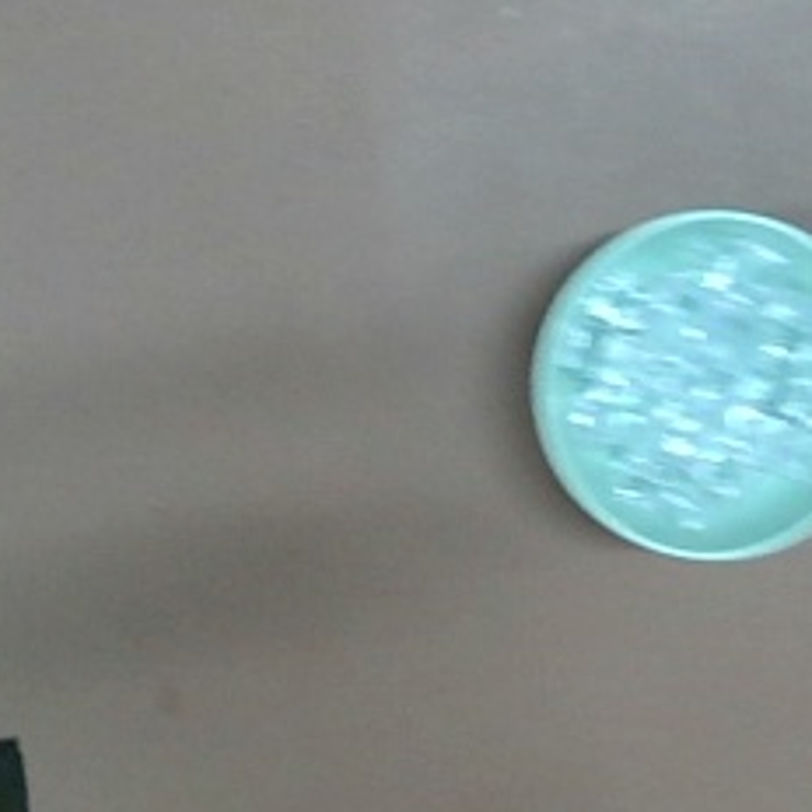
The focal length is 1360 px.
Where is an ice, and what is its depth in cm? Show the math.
Pixel: (712, 372)
Endpoints: (653, 269), (755, 496)
Apparent size = sqrt((755 - 653)**2 + (496 - 269)**2) = 249 px
Real size ~ 10.0 cm
Depth = focal length * real size / apparent size = 1360 * 10.0 / 249 = 54.6 cm
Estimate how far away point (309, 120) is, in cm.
55.7
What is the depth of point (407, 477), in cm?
56.9
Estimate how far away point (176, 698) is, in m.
0.574
